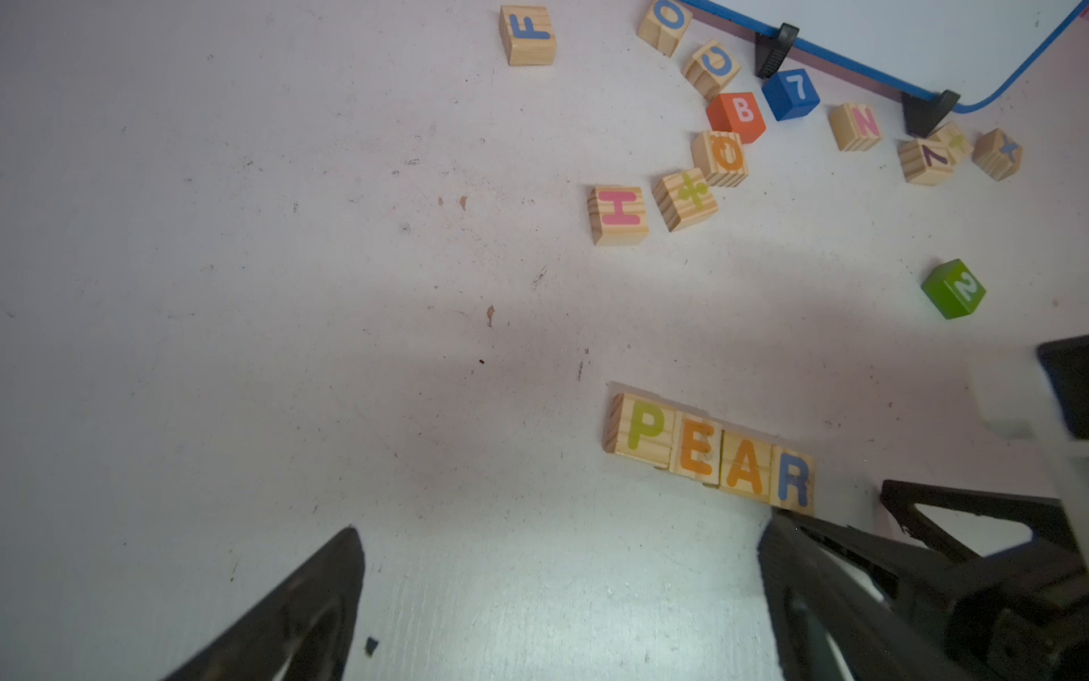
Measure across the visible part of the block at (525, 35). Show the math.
True size ≈ 3.3 cm
Endpoints: (501, 35), (554, 35)
Apparent size = 554 - 501 = 53 px
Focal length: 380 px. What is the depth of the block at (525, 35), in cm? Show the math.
Depth = focal length * true size / apparent size = 380 * 3.3 / 53 = 23.7 cm
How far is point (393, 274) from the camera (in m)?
0.20
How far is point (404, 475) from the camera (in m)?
0.18
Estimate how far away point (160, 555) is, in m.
0.15
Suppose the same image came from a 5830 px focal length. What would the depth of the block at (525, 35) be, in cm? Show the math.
Depth = focal length * true size / apparent size = 5830 * 3.3 / 53 = 363.0 cm
